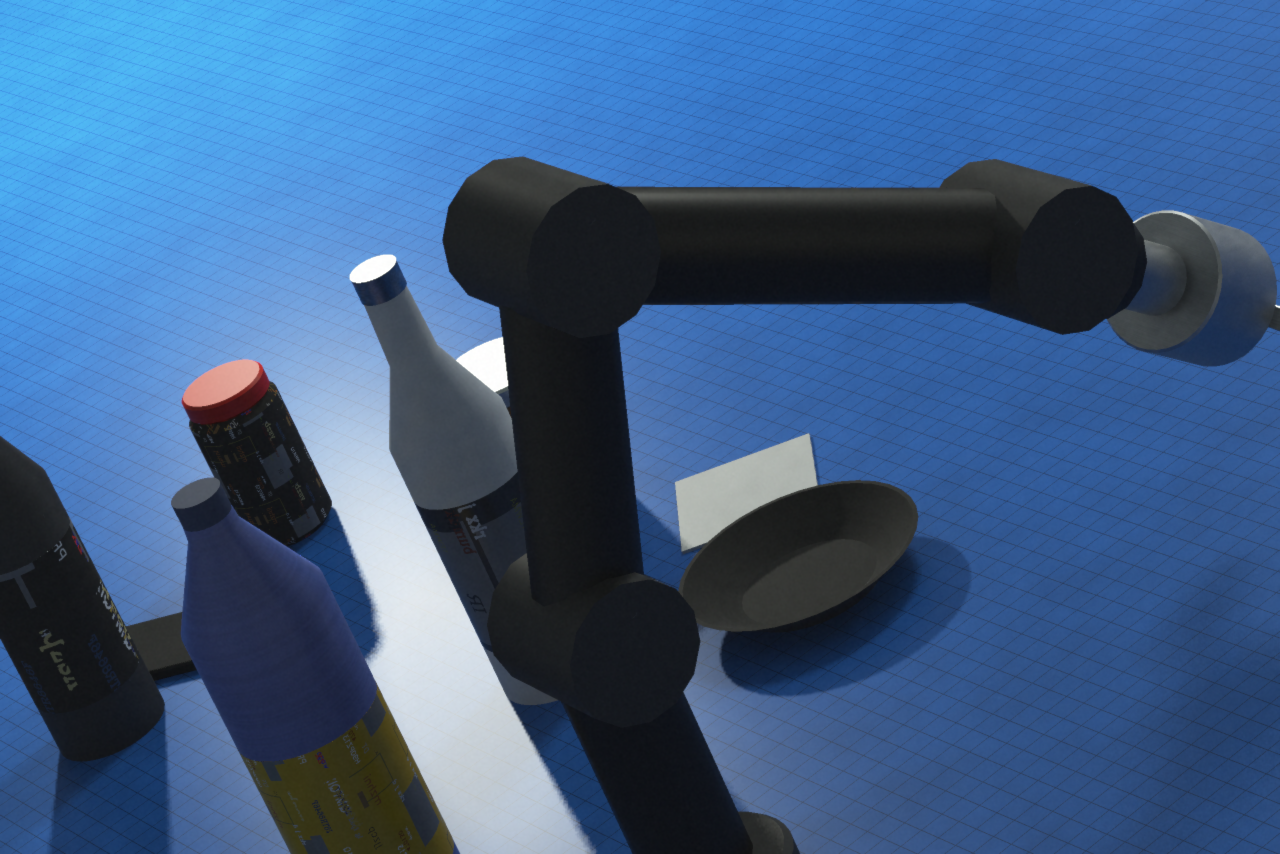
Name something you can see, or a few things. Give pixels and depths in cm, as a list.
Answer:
- jar [256, 451]: 320.0 cm
- plate [800, 557]: 294.8 cm

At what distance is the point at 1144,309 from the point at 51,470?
43.92 inches

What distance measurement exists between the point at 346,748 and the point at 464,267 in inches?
12.73

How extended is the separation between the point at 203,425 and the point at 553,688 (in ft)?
2.390

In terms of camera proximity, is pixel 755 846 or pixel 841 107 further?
pixel 841 107

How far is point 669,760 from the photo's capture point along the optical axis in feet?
8.408

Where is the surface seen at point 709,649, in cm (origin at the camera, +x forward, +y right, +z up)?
(290.2, 4.3, -13.7)

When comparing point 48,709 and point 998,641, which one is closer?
point 998,641

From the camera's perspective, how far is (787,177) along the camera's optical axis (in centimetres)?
344.2

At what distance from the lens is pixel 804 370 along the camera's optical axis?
3171mm

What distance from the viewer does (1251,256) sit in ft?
8.793

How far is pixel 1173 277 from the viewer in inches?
104.19

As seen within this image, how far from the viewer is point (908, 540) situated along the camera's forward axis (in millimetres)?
2872

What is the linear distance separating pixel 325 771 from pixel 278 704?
0.051 m

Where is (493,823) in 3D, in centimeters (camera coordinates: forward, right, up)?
(282.3, -8.8, -23.8)

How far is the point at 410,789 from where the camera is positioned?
2698 mm

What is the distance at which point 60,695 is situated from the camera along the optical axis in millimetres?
3059
